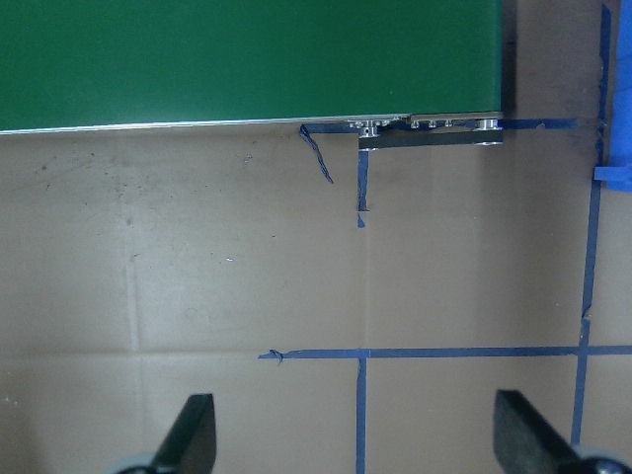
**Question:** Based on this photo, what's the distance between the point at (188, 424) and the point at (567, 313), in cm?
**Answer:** 47.3 cm.

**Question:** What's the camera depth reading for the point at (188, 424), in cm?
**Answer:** 12.4 cm.

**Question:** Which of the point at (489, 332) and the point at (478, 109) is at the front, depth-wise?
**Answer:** The point at (478, 109).

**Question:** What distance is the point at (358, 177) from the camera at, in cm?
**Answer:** 47.0 cm.

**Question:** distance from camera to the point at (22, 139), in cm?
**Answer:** 47.0 cm.

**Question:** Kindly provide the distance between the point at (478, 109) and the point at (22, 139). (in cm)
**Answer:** 44.6 cm.

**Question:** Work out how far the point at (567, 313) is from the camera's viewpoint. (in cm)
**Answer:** 48.8 cm.

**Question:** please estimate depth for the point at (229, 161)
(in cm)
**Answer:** 47.0 cm.

